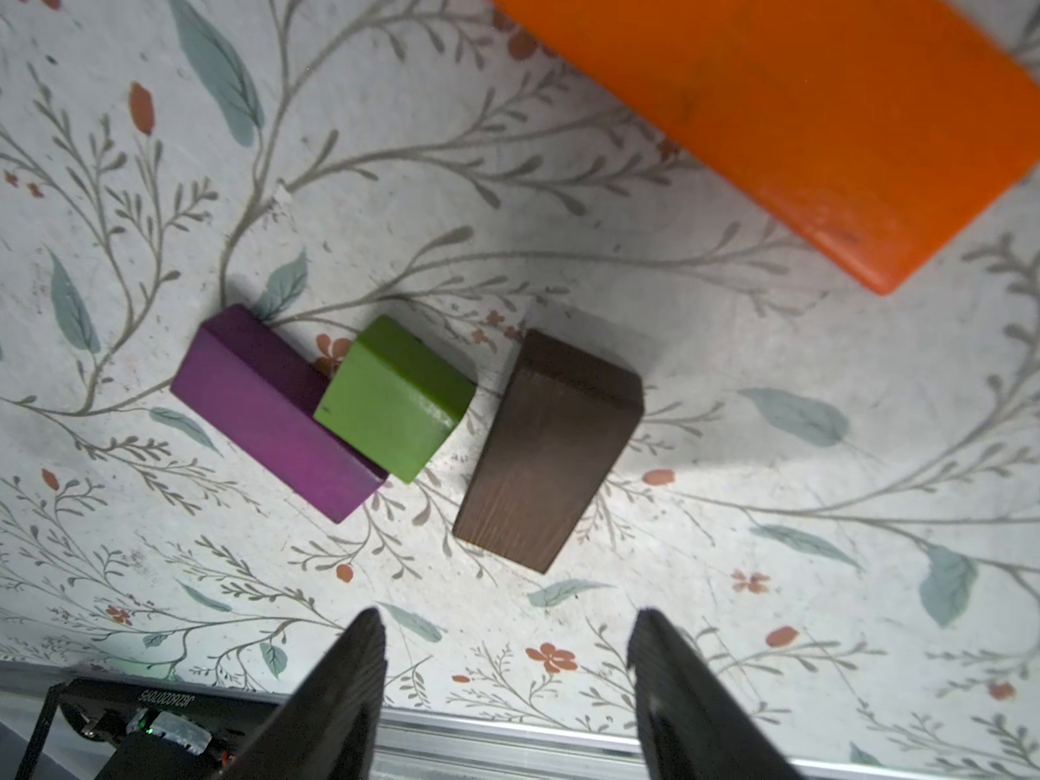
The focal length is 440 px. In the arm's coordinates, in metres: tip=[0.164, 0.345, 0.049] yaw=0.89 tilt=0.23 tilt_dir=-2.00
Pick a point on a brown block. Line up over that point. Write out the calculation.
Brown block: pixel (548, 453)
Where the gripper would land: (541, 534)
Error right in the picture ≈ 0.001 m
Error up in the picture ≈ 0.025 m
Picture right, in the arm's axes = (cos(yaw), sin(yaw)) = (cos(0.89), sin(0.89)) = (0.629, 0.777)
Picture up, in the arm's axes = (-sin(yaw), cos(yaw)) = (-0.777, 0.629)
Move = error right × picture right + error up × picture up = 0.001 × (0.629, 0.777) + 0.025 × (-0.777, 0.629) = (-0.019, 0.017) m
Target = tip + move = (0.164, 0.345) + (-0.019, 0.017) = (0.145, 0.362) m
Length of the move = √((-0.019)² + 0.017²) = 0.025 m
Lined up already (within 0.02 m)? 0.025 ≥ 0.02, so no
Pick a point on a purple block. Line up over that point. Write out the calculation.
Purple block: pixel (274, 412)
Where the gripper would land: (541, 534)
Error right in the picture ≈ -0.073 m
Error up in the picture ≈ 0.026 m
Picture right, in the arm's axes = (cos(yaw), sin(yaw)) = (cos(0.89), sin(0.89)) = (0.629, 0.777)
Picture up, in the arm's axes = (-sin(yaw), cos(yaw)) = (-0.777, 0.629)
Move = error right × picture right + error up × picture up = -0.073 × (0.629, 0.777) + 0.026 × (-0.777, 0.629) = (-0.066, -0.040) m
Target = tip + move = (0.164, 0.345) + (-0.066, -0.040) = (0.098, 0.305) m
Length of the move = √((-0.066)² + (-0.040)²) = 0.077 m
Lined up already (within 0.02 m)? 0.077 ≥ 0.02, so no
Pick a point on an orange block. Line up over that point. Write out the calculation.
Orange block: pixel (822, 129)
Where the gripper would land: (541, 534)
Error right in the picture ≈ 0.039 m
Error up in the picture ≈ 0.089 m
Picture right, in the arm's axes = (cos(yaw), sin(yaw)) = (cos(0.89), sin(0.89)) = (0.629, 0.777)
Picture up, in the arm's axes = (-sin(yaw), cos(yaw)) = (-0.777, 0.629)
Move = error right × picture right + error up × picture up = 0.039 × (0.629, 0.777) + 0.089 × (-0.777, 0.629) = (-0.045, 0.086) m
Target = tip + move = (0.164, 0.345) + (-0.045, 0.086) = (0.119, 0.431) m
Length of the move = √((-0.045)² + 0.086²) = 0.097 m
Lined up already (within 0.02 m)? 0.097 ≥ 0.02, so no
